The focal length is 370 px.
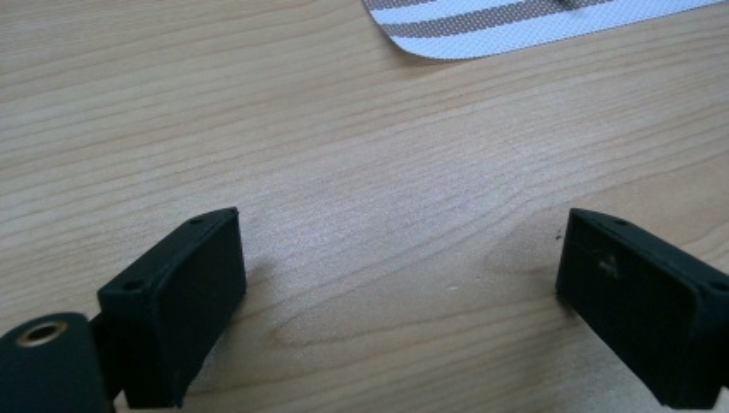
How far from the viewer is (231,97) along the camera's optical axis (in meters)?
0.132

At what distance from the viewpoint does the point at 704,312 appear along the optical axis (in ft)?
0.185

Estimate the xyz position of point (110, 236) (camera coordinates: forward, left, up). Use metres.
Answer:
(0.108, 0.074, -0.009)

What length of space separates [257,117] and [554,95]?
10.6 centimetres

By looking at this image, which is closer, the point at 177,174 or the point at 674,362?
the point at 674,362

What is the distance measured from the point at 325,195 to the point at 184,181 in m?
0.045

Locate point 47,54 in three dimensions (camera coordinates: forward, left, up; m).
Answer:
(0.142, 0.122, 0.059)

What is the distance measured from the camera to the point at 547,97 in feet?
0.435

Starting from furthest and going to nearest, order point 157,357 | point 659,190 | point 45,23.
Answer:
point 45,23 → point 659,190 → point 157,357

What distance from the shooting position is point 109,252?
0.106 meters

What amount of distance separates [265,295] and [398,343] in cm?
3.7

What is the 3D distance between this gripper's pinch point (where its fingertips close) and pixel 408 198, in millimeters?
11

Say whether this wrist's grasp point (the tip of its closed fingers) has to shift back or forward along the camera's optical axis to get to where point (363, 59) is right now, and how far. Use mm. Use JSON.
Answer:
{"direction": "forward", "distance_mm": 28}

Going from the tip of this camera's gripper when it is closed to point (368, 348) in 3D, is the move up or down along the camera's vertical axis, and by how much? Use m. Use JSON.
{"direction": "down", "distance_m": 0.028}

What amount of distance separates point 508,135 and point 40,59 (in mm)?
175

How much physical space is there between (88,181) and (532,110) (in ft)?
0.486

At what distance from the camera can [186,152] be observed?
12.2 cm

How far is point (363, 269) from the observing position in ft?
0.339

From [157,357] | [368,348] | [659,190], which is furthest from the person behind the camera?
[659,190]

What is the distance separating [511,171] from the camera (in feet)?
0.388

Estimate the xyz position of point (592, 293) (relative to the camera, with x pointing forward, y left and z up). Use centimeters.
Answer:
(8.0, -4.9, -1.9)

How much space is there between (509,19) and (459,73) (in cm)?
3.8

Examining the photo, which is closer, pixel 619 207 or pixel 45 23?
pixel 619 207

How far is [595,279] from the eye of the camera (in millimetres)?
79

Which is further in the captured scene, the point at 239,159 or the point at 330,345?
the point at 239,159

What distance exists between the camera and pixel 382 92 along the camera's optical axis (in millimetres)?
133

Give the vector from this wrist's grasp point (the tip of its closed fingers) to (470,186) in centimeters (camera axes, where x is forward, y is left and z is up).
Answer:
(0.2, -2.3, 1.4)
